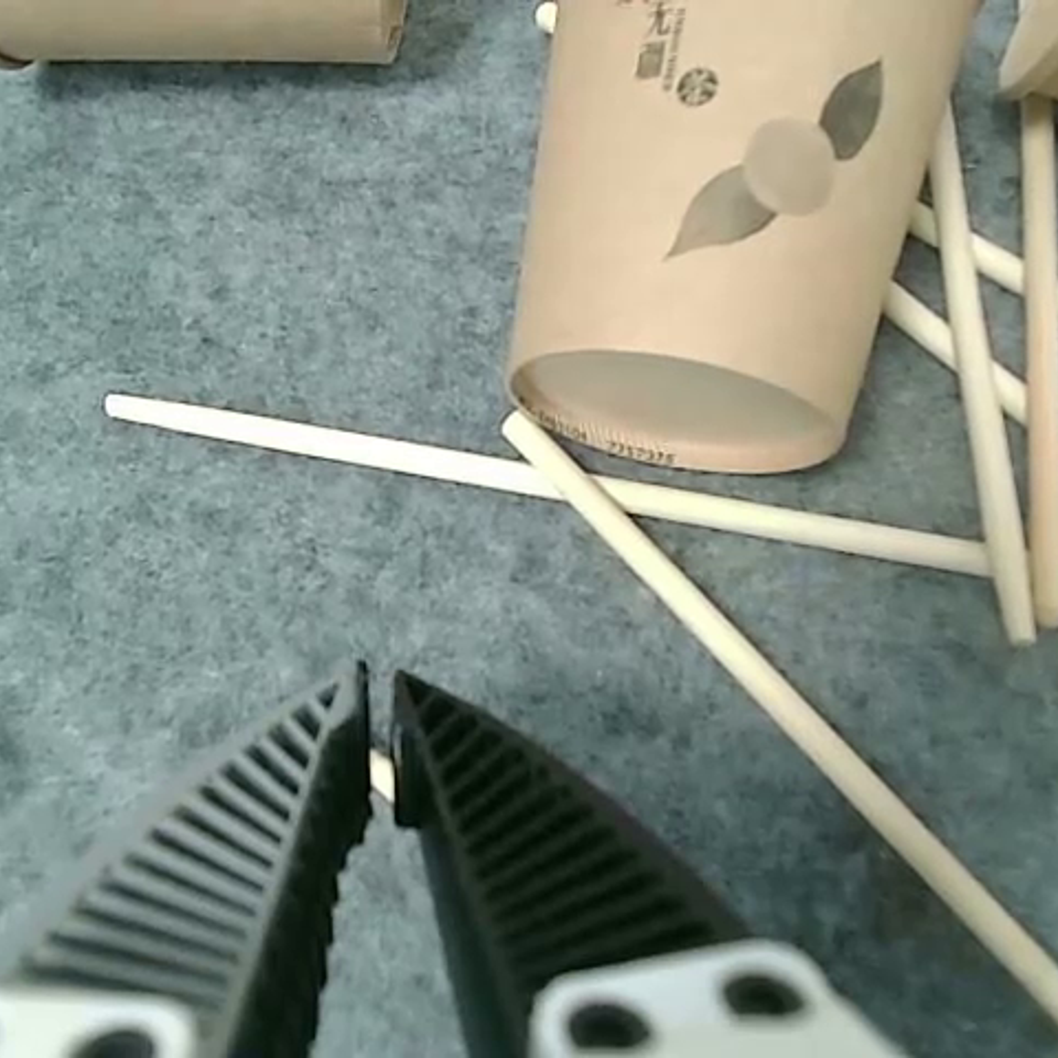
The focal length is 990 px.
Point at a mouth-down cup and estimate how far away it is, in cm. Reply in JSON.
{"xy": [739, 219], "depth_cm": 12.7}
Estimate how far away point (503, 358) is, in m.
0.184
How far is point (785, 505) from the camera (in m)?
0.170
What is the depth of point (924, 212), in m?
0.185
